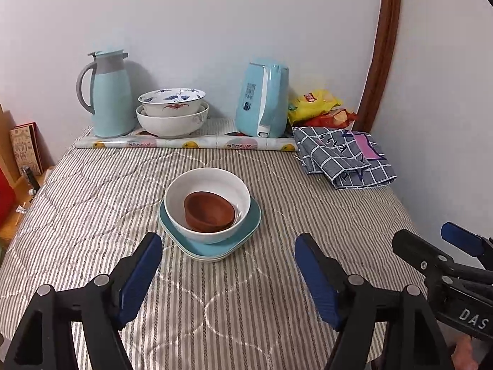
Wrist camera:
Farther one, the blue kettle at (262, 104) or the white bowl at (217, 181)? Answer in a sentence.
Looking at the blue kettle at (262, 104) and the white bowl at (217, 181), the one further back is the blue kettle.
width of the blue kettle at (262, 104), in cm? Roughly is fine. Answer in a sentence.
From the image, the width of the blue kettle at (262, 104) is estimated at 13 cm.
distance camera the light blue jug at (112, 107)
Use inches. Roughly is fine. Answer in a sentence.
From where the picture was taken, the light blue jug at (112, 107) is about 20 in away.
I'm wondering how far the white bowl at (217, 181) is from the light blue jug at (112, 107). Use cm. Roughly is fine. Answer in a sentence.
The light blue jug at (112, 107) and the white bowl at (217, 181) are 38 cm apart.
